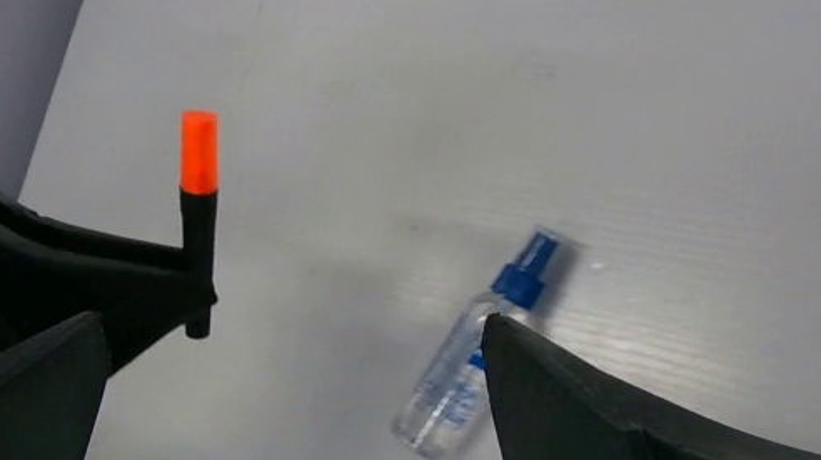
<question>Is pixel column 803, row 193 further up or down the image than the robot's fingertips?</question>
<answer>Up.</answer>
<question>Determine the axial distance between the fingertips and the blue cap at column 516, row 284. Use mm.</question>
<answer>113 mm.</answer>
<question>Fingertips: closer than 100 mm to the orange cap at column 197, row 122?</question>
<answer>Nope.</answer>
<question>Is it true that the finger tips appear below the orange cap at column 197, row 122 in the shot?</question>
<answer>Yep.</answer>
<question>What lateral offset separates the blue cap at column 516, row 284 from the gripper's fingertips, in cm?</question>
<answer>10.2 cm right.</answer>
